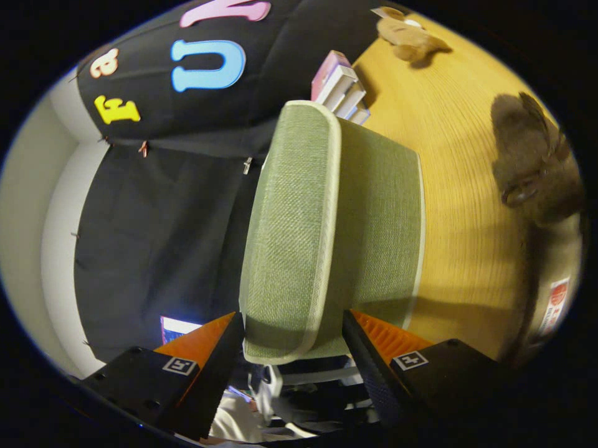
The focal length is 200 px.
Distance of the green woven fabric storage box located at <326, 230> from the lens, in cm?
13.7 centimetres
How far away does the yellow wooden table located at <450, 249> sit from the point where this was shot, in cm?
15.5 centimetres
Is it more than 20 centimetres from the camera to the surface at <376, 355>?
no
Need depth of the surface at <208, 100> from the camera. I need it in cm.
67.1 centimetres
